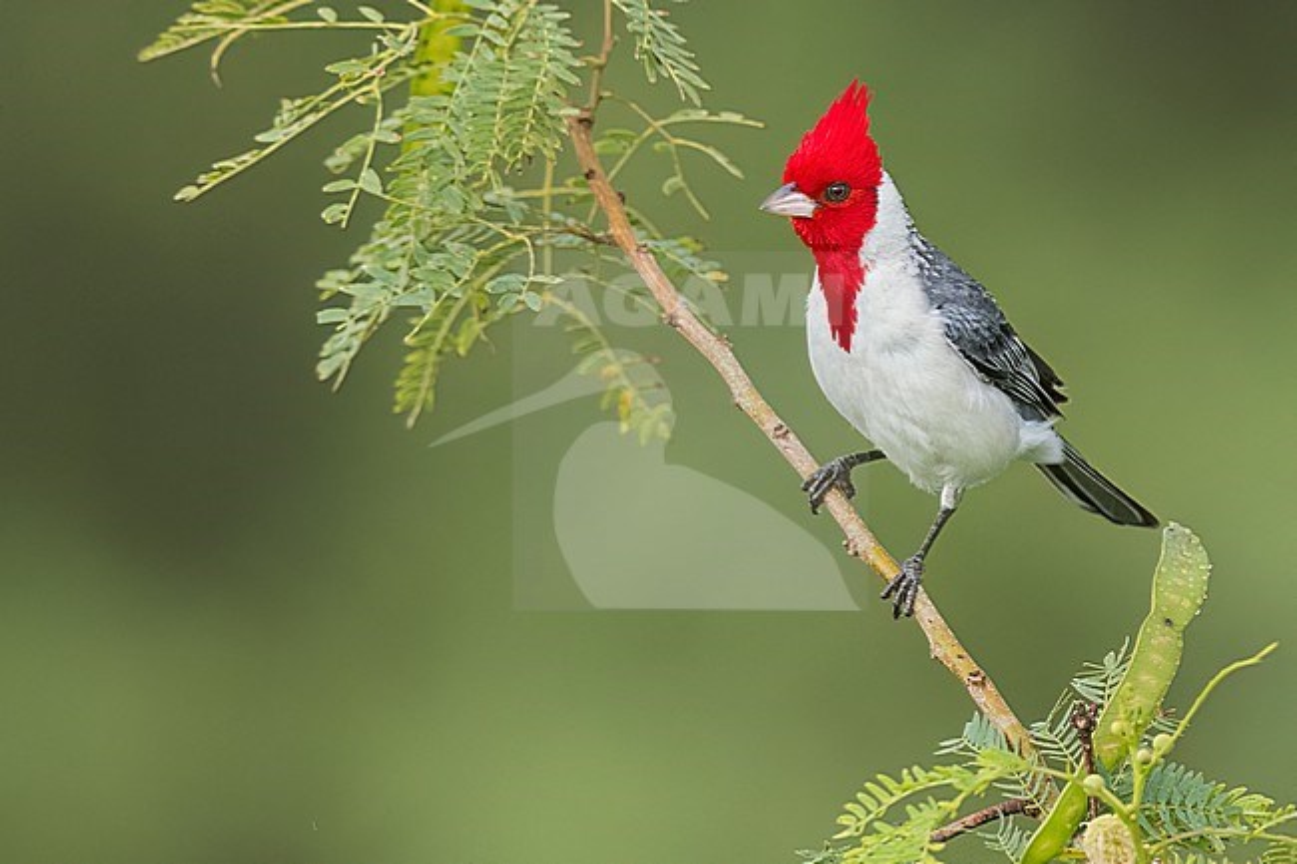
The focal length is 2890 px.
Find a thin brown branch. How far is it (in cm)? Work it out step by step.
Pixel: (783, 433)
Edges: (567, 122), (1028, 751)
Span in the image = √((1028 - 567)² + (751 - 122)²) = 780 px
Physical span ≈ 25.0 cm
Distance = focal length · physical span / span in the image = 2890 · 25.0 / 780 = 92.6 cm
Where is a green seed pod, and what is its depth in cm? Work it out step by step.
Pixel: (1156, 641)
Edges: (1108, 769), (1196, 537)
Span in the image = √((1196 - 1108)² + (769 - 537)²) = 248 px
Physical span ≈ 6.5 cm
Distance = focal length · physical span / span in the image = 2890 · 6.5 / 248 = 75.7 cm
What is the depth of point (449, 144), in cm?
90.0
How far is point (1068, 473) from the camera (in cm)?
120.1
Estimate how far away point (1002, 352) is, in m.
1.158
